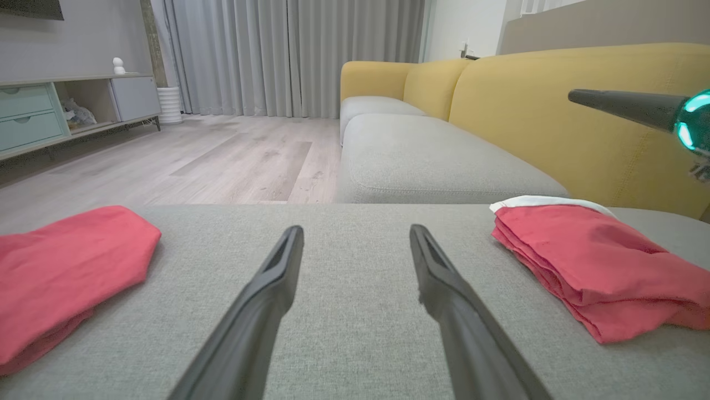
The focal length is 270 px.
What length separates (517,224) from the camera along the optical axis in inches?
11.50

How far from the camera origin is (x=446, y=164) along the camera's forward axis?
2.251 feet

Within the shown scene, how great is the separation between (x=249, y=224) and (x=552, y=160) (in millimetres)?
848

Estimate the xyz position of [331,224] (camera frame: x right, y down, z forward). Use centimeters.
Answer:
(-3.0, 1.7, 35.6)

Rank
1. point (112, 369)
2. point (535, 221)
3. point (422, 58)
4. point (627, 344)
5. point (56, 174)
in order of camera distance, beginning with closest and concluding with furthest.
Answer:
1. point (112, 369)
2. point (627, 344)
3. point (535, 221)
4. point (56, 174)
5. point (422, 58)

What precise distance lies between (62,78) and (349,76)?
2127 millimetres

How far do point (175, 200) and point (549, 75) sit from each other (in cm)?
154.3

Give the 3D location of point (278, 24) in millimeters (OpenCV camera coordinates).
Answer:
(-874, -2152, 3054)

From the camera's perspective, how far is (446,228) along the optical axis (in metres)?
0.353

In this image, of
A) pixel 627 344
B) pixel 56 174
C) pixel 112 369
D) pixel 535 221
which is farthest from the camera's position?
pixel 56 174

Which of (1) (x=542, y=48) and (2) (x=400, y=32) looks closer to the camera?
(1) (x=542, y=48)

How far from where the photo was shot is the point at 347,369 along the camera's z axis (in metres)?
0.183

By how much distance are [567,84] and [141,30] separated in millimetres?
3590

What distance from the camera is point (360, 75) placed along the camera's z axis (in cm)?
262.5

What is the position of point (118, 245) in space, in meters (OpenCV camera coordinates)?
(-0.237, 0.034, 0.264)

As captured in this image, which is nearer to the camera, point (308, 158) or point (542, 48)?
point (542, 48)

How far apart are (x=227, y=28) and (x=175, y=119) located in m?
1.243

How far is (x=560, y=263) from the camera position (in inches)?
9.48

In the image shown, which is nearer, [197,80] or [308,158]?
[308,158]

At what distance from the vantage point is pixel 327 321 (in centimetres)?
21.5

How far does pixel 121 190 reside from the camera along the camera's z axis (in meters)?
1.310

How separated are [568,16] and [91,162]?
8.835 feet

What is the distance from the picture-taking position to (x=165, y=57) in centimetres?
302.7
